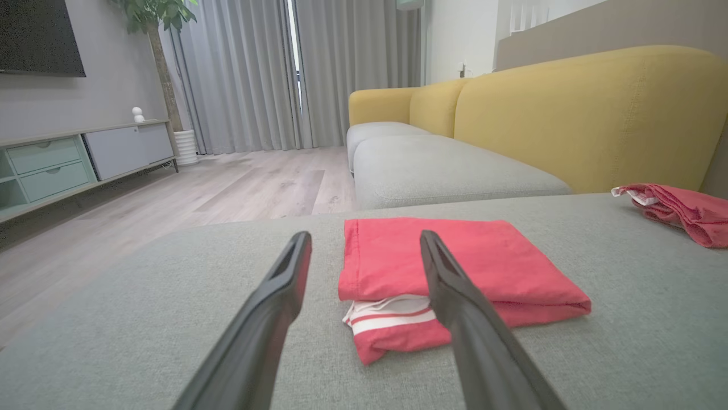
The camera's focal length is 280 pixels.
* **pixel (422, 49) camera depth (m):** 3.27
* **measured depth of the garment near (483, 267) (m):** 0.25
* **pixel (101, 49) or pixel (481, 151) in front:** pixel (481, 151)
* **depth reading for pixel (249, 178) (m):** 2.28
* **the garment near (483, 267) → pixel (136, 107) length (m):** 3.18
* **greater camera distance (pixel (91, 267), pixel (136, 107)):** pixel (136, 107)
